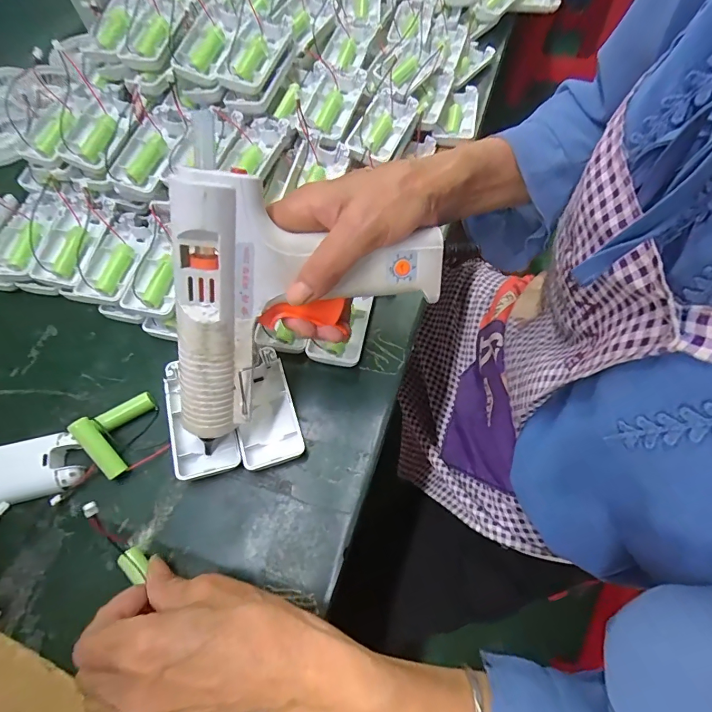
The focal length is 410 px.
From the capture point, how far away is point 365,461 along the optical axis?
1.030 ft

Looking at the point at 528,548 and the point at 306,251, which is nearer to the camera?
the point at 306,251

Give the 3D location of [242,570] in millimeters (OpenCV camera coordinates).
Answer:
(-77, 146, 281)

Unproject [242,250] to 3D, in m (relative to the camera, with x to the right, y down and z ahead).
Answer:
(-0.065, -0.061, 0.239)

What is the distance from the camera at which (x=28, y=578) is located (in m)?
0.28

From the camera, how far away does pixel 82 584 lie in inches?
11.08

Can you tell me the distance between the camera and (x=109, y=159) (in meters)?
0.38

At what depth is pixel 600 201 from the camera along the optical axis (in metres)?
0.22

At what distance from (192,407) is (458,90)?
1.526ft

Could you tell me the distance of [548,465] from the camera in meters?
0.27

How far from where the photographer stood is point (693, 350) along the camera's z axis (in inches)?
6.70

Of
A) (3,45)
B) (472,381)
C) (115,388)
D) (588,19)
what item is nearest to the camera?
(115,388)

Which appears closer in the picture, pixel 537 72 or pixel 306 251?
pixel 306 251

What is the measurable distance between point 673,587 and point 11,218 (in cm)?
56.6

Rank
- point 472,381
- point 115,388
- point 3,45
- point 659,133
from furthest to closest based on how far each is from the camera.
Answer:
point 3,45 > point 472,381 > point 115,388 > point 659,133

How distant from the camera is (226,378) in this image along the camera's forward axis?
0.27m

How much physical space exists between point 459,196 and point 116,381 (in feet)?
1.00

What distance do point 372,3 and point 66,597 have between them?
0.64 m

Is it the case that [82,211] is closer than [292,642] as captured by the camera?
No

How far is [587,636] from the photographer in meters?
0.76

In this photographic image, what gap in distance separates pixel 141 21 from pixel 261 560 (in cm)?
49.8

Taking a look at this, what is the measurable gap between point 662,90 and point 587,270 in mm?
93

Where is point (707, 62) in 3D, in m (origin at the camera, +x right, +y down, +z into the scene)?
(0.144, -0.120, 0.170)
